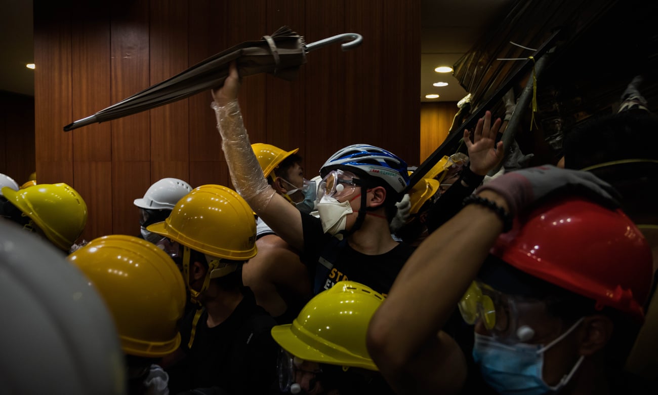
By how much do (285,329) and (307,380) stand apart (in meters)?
0.22

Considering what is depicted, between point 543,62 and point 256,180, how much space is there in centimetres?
239

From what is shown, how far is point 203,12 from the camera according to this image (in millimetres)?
4953

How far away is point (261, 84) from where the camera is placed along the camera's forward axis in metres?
5.00

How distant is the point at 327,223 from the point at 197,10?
13.0 feet

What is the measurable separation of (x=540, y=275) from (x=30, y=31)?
7604mm

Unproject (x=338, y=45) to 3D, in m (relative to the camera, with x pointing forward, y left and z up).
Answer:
(5.12, -0.11, 1.82)

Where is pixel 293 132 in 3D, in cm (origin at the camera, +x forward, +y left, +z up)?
(503, 42, 77)

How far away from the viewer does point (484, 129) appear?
84.0 inches

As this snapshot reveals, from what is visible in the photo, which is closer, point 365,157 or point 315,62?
point 365,157

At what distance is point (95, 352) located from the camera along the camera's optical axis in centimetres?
55

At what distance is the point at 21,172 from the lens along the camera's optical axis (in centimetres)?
1045

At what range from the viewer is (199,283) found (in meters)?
2.06

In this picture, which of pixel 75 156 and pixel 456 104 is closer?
pixel 75 156

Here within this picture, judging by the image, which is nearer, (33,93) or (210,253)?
(210,253)

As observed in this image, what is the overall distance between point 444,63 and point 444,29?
4.78 ft

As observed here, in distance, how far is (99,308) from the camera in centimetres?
58

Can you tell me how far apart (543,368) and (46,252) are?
1003 mm

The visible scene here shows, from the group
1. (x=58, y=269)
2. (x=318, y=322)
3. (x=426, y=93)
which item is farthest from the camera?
(x=426, y=93)

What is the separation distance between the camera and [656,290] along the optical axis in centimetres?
112

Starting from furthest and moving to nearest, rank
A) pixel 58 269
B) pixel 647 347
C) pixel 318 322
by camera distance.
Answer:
1. pixel 318 322
2. pixel 647 347
3. pixel 58 269

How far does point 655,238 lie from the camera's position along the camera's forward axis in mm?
1312

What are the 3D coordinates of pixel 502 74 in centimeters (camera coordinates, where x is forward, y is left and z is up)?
(426, -174, 123)
